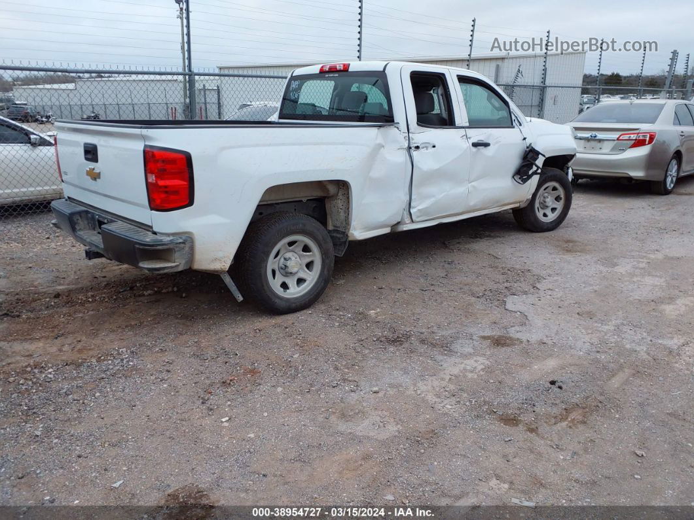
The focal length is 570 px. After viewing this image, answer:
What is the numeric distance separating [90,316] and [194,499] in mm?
2477

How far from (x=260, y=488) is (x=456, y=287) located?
3.11 m

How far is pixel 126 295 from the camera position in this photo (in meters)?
5.01

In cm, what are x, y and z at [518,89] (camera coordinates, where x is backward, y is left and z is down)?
(-2030, -607, -606)

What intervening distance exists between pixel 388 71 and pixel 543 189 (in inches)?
117

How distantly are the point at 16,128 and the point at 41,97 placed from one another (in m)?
2.77

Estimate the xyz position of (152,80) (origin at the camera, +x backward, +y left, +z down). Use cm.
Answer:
(-1002, 340, -314)

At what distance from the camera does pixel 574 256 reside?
21.0ft

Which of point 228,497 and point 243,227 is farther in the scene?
point 243,227

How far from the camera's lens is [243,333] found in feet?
14.0

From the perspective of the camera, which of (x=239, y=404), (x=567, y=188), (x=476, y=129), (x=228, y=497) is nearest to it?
(x=228, y=497)

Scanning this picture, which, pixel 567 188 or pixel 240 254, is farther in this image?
pixel 567 188

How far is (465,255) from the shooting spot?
630cm

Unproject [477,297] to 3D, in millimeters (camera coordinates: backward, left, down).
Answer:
(-5066, -1156, 336)

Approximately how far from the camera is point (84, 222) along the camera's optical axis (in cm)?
442

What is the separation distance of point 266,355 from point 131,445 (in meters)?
1.17

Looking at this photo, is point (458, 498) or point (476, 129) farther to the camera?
point (476, 129)

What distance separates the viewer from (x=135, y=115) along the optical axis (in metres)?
15.7

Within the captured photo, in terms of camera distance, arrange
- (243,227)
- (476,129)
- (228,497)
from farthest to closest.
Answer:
(476,129), (243,227), (228,497)

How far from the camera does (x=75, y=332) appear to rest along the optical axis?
4.28m

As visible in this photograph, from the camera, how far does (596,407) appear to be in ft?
11.1

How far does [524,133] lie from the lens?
6.46 m

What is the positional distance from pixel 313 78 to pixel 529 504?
4.55 metres
